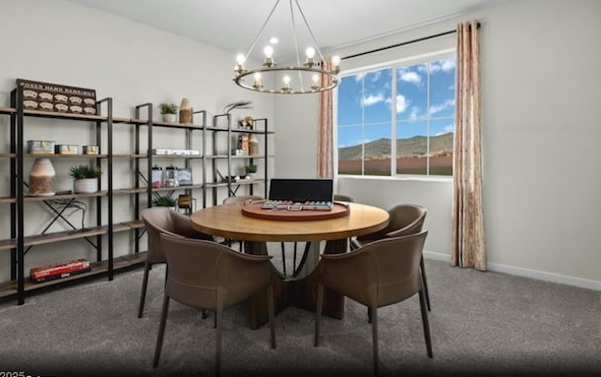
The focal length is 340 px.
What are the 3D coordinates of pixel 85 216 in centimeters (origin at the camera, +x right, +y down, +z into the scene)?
(-223, 29, 347)

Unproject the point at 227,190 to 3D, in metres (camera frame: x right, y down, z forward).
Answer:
(-1.06, 0.03, 4.84)

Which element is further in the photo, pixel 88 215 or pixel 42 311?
pixel 88 215

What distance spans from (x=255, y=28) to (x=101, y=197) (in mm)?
2592

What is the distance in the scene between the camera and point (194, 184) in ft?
13.7

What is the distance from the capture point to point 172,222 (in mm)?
2726

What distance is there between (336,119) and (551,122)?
246cm

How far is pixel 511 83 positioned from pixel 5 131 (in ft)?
15.7

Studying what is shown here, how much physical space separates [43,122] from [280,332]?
290cm

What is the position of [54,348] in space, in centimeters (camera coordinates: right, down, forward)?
(-154, 100, 211)

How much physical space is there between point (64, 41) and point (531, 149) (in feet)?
15.5

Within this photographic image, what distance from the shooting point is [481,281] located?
3.29 meters

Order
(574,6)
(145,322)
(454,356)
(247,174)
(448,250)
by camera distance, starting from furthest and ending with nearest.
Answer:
(247,174) → (448,250) → (574,6) → (145,322) → (454,356)

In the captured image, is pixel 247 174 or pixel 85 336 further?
pixel 247 174

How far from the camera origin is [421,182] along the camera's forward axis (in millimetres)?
4098

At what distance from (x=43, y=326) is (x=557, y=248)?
174 inches

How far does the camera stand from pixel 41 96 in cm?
292

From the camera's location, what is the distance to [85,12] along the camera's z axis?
336cm

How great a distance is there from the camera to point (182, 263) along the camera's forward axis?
1.79 m

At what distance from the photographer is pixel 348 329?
232 centimetres

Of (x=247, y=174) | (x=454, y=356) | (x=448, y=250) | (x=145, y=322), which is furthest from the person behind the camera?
(x=247, y=174)

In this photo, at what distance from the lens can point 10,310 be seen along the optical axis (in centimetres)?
262

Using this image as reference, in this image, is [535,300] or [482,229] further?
[482,229]
